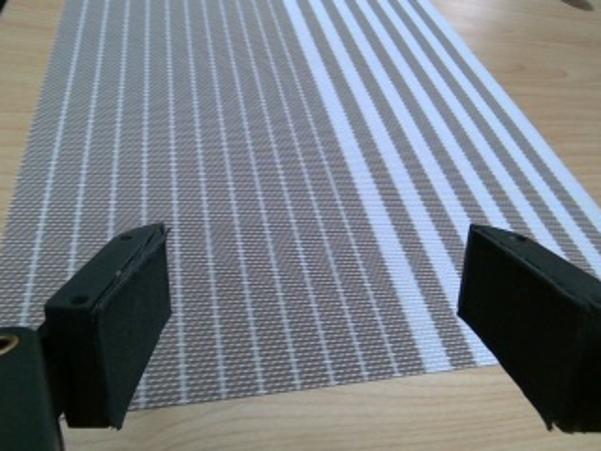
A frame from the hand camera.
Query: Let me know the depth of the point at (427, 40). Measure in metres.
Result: Its depth is about 0.331 m.
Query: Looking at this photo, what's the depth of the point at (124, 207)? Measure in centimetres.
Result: Roughly 16.7 cm from the viewpoint.
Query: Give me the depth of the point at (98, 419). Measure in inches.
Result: 2.6 in from the camera.
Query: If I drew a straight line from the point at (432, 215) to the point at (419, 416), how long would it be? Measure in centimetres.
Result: approx 9.9 cm
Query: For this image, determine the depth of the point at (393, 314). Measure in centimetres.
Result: 16.7 cm, roughly.
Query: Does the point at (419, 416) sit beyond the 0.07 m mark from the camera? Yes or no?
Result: Yes
